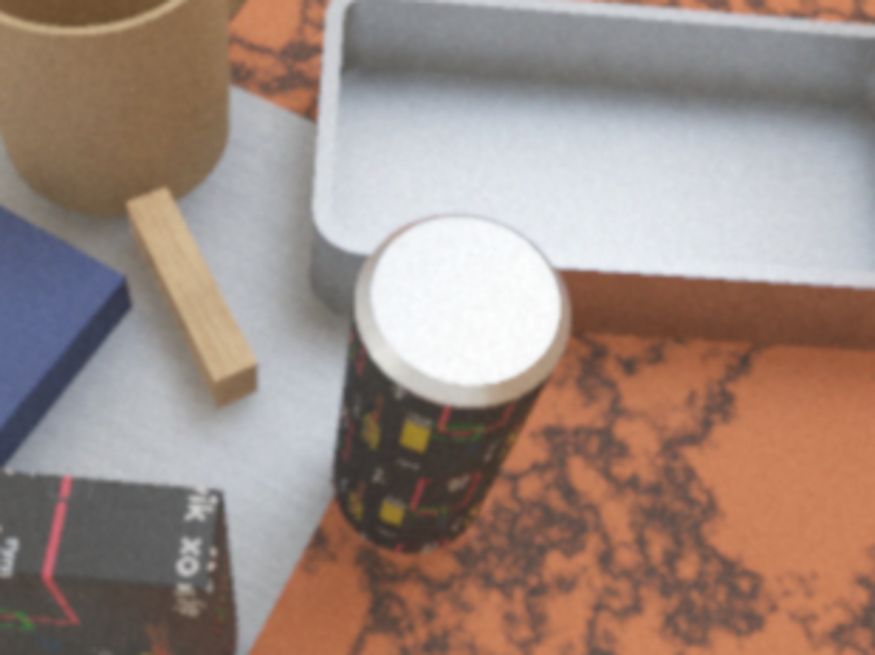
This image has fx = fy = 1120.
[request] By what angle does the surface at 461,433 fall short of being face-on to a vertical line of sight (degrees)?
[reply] 90 degrees
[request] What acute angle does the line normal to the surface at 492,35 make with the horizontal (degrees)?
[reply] 0 degrees
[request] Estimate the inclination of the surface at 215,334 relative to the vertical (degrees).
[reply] 89 degrees
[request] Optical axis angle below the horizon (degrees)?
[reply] 62 degrees
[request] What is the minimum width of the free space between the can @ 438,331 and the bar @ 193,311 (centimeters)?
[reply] 3.5 cm
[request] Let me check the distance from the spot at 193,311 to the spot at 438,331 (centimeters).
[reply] 14.2 cm
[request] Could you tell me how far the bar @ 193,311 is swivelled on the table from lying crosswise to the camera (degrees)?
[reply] 60 degrees
